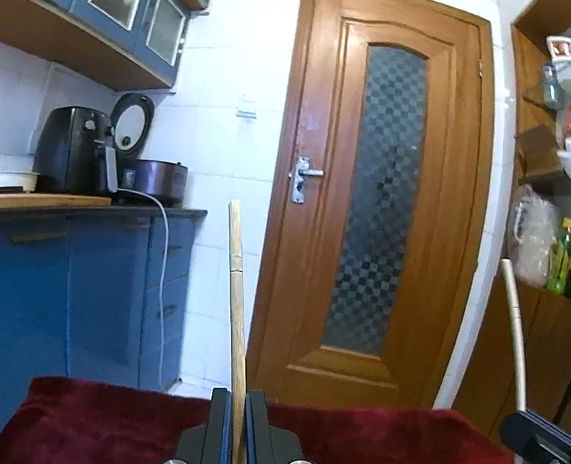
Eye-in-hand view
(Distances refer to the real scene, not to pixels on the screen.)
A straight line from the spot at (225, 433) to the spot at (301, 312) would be 132 cm long.
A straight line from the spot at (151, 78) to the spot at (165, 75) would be 7 cm long.
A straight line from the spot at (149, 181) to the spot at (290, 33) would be 87 cm long.
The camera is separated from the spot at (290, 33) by 137 cm.
